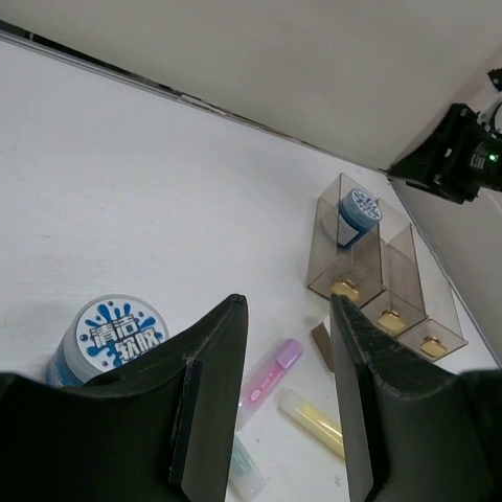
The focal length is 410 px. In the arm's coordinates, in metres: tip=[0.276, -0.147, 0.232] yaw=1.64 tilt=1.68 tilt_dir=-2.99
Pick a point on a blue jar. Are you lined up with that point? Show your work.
Blue jar: at (107, 337)
Going straight down, the gripper lands at: (104, 477)
Error right in the picture ~ -0.039 m
Error up in the picture ~ 0.057 m
Picture right, in the arm's axes = (cos(yaw), sin(yaw)) = (cos(1.64), sin(1.64)) = (-0.069, 0.998)
Picture up, in the arm's axes = (-sin(yaw), cos(yaw)) = (-0.998, -0.069)
Move = error right * picture right + error up * picture up = -0.039 * (-0.069, 0.998) + 0.057 * (-0.998, -0.069) = (-0.054, -0.043) m
Target = tip + move = (0.276, -0.147) + (-0.054, -0.043) = (0.222, -0.190) m
Length of the move = sqrt((-0.054)**2 + (-0.043)**2) = 0.069 m
Lined up (within 0.02 m)? 0.069 >= 0.02, so no
